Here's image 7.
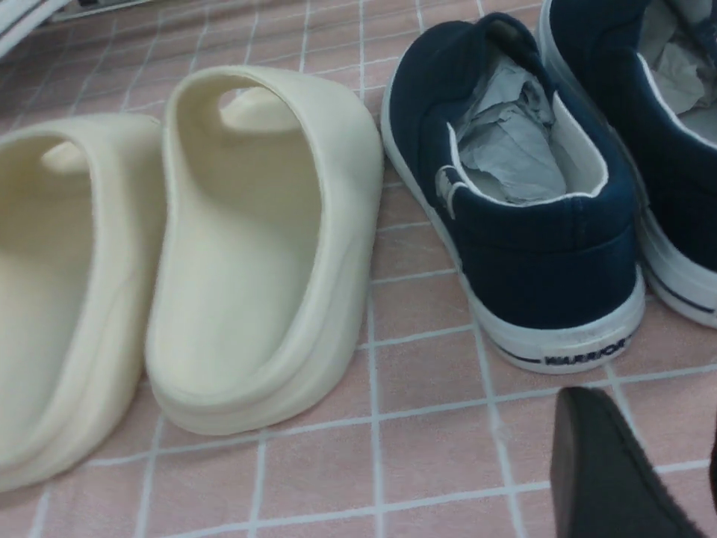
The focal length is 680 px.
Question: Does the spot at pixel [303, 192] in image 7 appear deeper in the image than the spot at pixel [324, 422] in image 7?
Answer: yep

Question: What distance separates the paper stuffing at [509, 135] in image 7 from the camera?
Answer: roughly 32.8cm

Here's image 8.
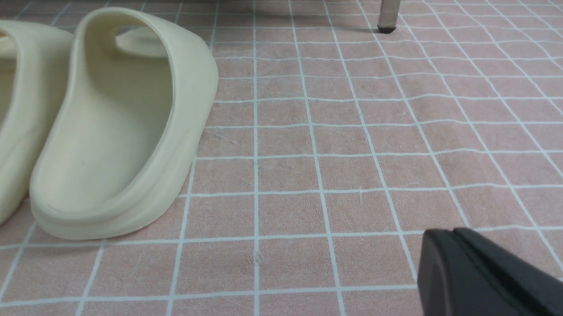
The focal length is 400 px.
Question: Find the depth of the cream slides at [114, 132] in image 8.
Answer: roughly 31.9cm

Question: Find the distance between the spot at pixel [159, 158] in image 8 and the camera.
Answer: roughly 27.5cm

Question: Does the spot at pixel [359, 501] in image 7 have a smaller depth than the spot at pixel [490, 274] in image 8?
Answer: nope

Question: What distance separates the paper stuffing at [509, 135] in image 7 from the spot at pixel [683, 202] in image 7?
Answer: roughly 9.9cm

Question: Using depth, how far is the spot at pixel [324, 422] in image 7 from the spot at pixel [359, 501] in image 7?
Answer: roughly 4.1cm

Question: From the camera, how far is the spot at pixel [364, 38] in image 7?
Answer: roughly 54.5cm

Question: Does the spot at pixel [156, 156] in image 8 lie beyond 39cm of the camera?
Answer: nope

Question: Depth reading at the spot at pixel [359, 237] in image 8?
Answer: roughly 27.3cm

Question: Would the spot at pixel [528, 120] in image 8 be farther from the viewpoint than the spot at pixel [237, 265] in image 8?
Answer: yep

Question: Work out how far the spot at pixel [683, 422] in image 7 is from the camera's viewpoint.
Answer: roughly 24.9cm

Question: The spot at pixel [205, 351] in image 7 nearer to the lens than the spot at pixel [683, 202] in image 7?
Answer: nope

